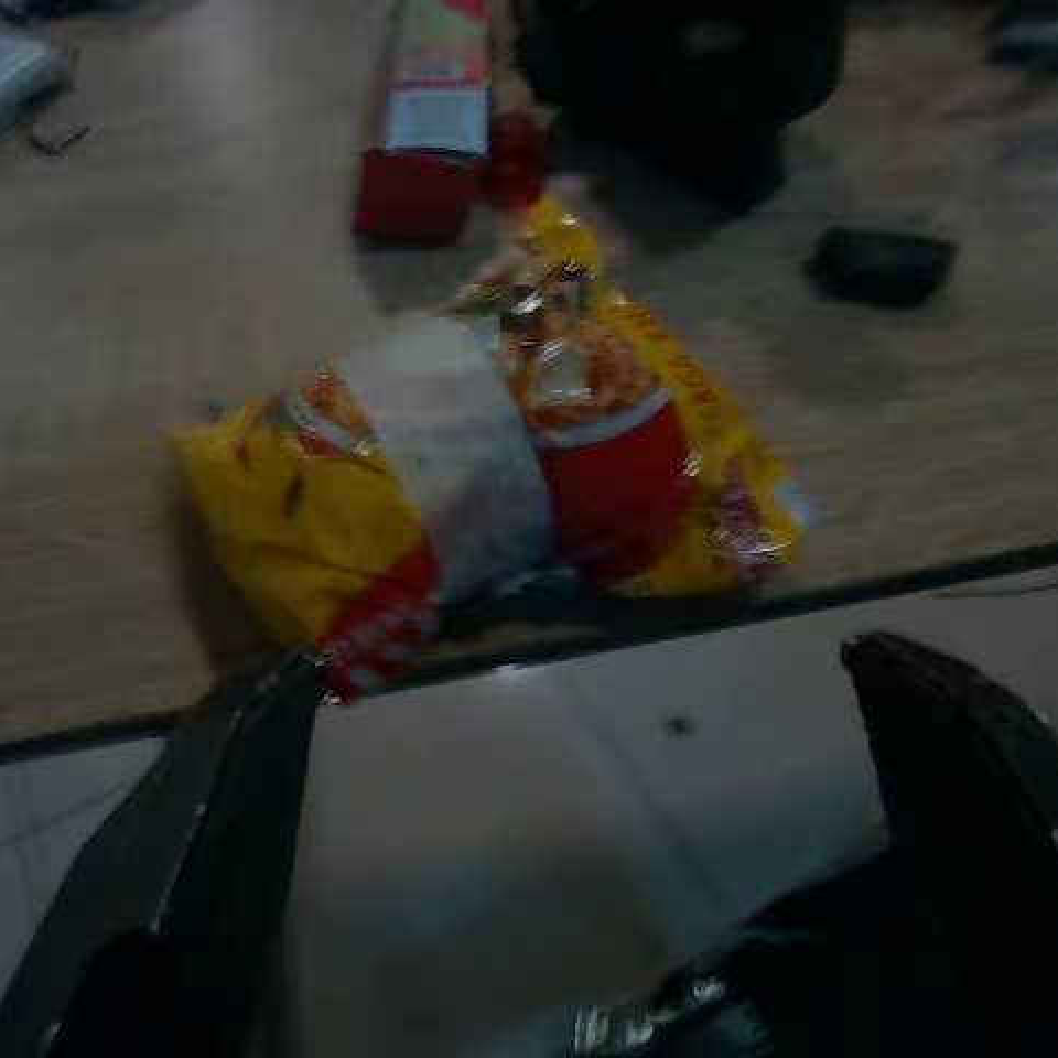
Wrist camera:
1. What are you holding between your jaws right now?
Nothing
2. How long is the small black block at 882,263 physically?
4.4 cm
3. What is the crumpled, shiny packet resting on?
A wooden surface
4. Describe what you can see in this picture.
A dim, blurry view shows a crumpled yellow and red packet near the edge of a wooden surface, with other items behind it and two dark gripper jaws in front.
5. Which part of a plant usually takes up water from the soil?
The roots
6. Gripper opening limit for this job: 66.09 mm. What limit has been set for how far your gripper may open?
The gripper opening limit is 66.09 mm.
